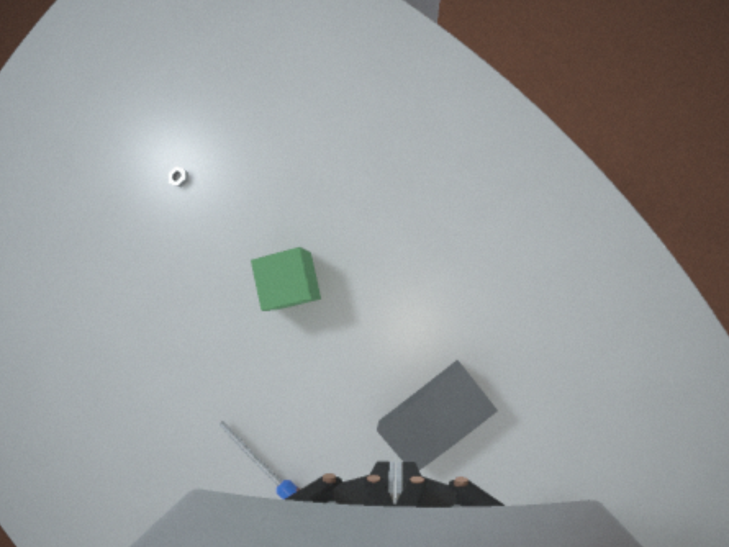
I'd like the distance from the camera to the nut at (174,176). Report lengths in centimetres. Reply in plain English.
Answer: The distance from the camera to the nut at (174,176) is 29.4 centimetres.
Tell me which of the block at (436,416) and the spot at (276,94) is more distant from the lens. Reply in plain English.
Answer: Looking at the block at (436,416) and the spot at (276,94), the one further back is the spot at (276,94).
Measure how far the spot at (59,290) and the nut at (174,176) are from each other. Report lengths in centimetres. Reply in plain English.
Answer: Taking depth into account, the spot at (59,290) and the nut at (174,176) are 14.4 centimetres apart.
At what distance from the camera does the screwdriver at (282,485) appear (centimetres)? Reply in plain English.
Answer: The distance between the lens and the screwdriver at (282,485) is 26.4 centimetres.
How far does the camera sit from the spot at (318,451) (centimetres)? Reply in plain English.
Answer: The distance between the lens and the spot at (318,451) is 27.5 centimetres.
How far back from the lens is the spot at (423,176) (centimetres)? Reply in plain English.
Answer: The photo places the spot at (423,176) at a depth of 28.0 centimetres.
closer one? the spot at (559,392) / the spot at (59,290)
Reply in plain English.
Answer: The nearer to the camera, of the spot at (559,392) and the spot at (59,290), is the spot at (559,392).
